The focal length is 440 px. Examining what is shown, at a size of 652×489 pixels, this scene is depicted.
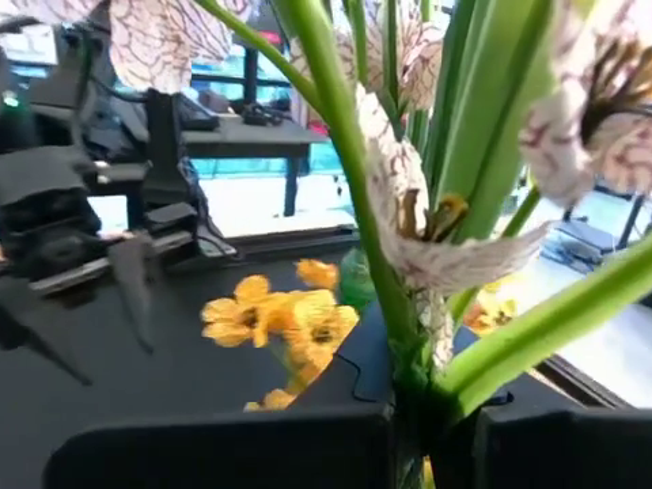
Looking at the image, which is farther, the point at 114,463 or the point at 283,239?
the point at 283,239

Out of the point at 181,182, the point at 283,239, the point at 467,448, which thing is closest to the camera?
the point at 467,448

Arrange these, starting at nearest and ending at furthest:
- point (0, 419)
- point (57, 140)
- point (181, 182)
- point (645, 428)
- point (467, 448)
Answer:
1. point (645, 428)
2. point (467, 448)
3. point (57, 140)
4. point (0, 419)
5. point (181, 182)

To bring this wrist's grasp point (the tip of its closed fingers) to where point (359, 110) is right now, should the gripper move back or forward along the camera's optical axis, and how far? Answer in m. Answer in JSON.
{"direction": "back", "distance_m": 0.034}

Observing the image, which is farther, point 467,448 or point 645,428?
point 467,448

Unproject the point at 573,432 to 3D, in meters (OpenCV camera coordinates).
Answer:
(0.022, 0.017, 0.037)

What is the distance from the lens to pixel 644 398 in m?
1.943

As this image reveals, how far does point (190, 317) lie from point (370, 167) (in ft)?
2.011

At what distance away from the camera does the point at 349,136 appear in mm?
74

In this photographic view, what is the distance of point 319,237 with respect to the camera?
918 millimetres

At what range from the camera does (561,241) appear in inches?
144.08

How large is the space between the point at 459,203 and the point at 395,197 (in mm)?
12

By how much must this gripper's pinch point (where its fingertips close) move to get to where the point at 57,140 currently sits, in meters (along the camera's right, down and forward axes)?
(-0.244, -0.105, 0.285)

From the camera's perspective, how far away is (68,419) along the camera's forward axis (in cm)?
46.7

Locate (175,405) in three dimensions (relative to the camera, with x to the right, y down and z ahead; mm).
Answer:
(-159, 173, 493)

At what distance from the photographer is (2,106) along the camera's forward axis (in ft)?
1.116

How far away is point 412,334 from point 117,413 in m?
0.483

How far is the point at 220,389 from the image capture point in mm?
518

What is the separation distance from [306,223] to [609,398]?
650 millimetres

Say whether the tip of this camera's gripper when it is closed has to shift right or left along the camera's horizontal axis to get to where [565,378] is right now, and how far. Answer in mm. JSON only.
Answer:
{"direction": "right", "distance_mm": 302}

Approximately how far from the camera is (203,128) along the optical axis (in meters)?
1.093

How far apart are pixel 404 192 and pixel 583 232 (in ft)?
14.003

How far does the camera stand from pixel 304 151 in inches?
48.25

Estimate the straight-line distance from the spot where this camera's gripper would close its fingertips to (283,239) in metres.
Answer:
0.783

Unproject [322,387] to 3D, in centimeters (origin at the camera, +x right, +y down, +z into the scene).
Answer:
(0.0, 2.1, 6.5)

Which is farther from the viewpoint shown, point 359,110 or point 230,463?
point 359,110

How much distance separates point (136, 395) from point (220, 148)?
71.8cm
